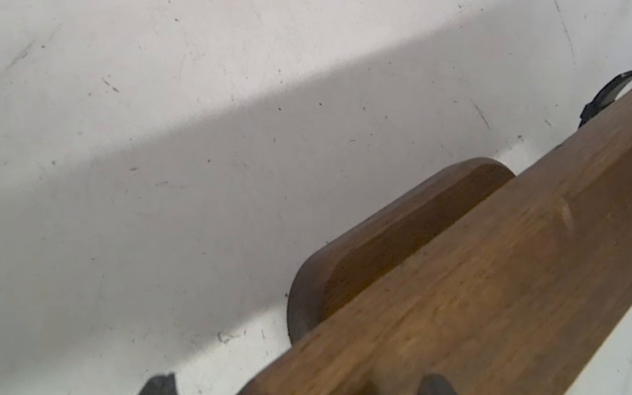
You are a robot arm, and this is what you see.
> How far is it from the surface at (207, 9) over to the surface at (319, 388), in centimeters?
14.7 centimetres
> Which sits in front relative to the camera, the surface at (64, 130) or the surface at (319, 388)?
the surface at (319, 388)
> At what distance from the camera does the surface at (352, 147) appear, in centimeters?
22.5 centimetres
> How far is the surface at (100, 369) from me, looking through this camera, in centimeters?
16.4 centimetres
> Which one's further back, the surface at (540, 346) or the surface at (207, 9)?
the surface at (207, 9)
> Is the surface at (130, 361) more distant from the camera than 9.4 centimetres?
yes
